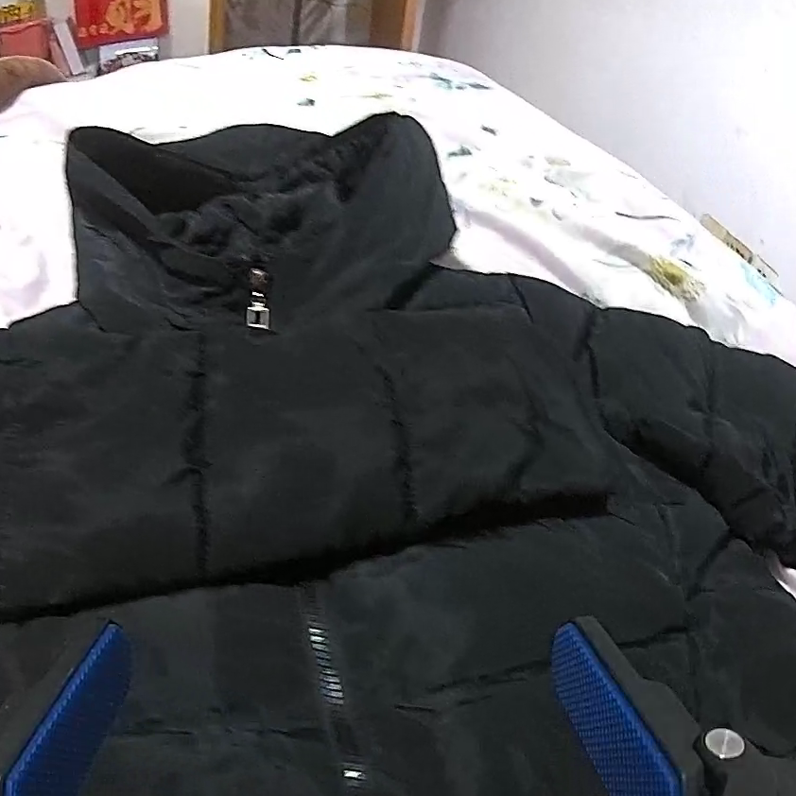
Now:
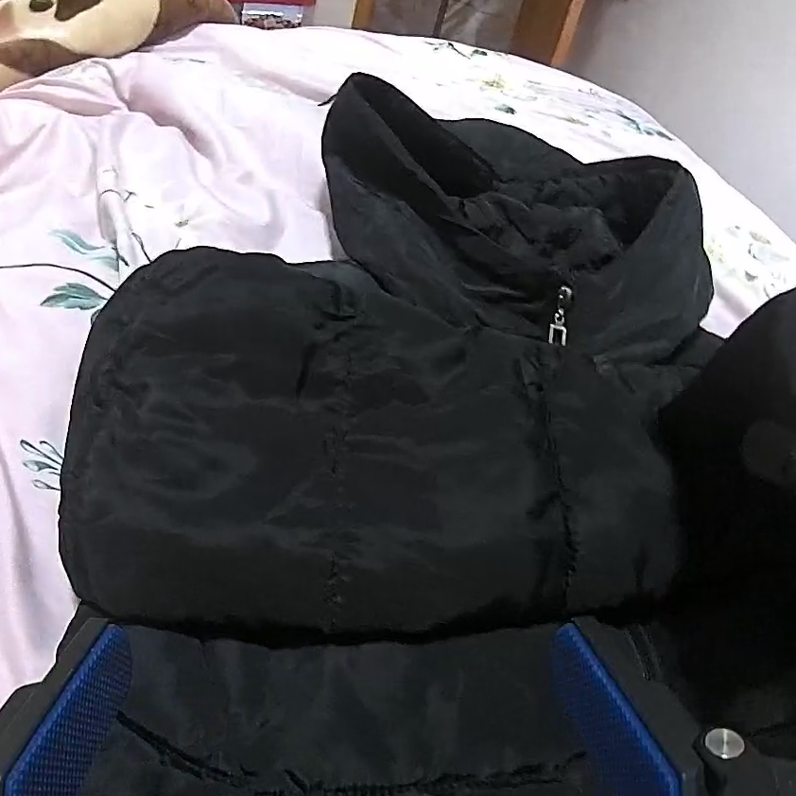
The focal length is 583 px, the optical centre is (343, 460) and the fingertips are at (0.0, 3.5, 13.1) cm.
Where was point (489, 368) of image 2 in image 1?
[140, 371]
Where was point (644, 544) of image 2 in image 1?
[289, 502]
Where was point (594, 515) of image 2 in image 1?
[230, 484]
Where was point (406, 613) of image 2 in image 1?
[48, 591]
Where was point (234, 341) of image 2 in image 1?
out of view
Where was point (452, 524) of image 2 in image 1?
[83, 515]
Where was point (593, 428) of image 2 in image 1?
[236, 402]
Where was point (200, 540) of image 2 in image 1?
out of view
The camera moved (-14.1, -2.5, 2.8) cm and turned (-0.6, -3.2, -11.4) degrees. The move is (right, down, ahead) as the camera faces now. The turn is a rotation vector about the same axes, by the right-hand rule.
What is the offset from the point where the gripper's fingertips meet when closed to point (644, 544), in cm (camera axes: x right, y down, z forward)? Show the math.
Match in image 1: (289, 502)
Lens distortion: too large to triangulate
Depth by eye ≈ 22.4 cm
Right of the camera ≈ 12.9 cm
Down from the camera ≈ 3.6 cm
Offset = (right, down, depth) - fingertips = (12.9, 3.6, 22.4) - (0.0, 3.5, 13.1) = (12.9, 0.1, 9.3) cm
Between the fingers? no
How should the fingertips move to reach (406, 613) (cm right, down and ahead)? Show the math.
Match in image 1: (48, 591)
Lens distortion: too large to triangulate
Depth by eye ≈ 19.8 cm
Right of the camera = (x - centre x) * depth / focal length = (406 - 343) * 19.8 / 583 = 2.1 cm
Down from the camera = (y - centre y) * depth / focal length = (613 - 460) * 19.8 / 583 = 5.2 cm
Offset = (right, down, depth) - fingertips = (2.1, 5.2, 19.8) - (0.0, 3.5, 13.1) = (2.1, 1.7, 6.7) cm
Between the fingers? no
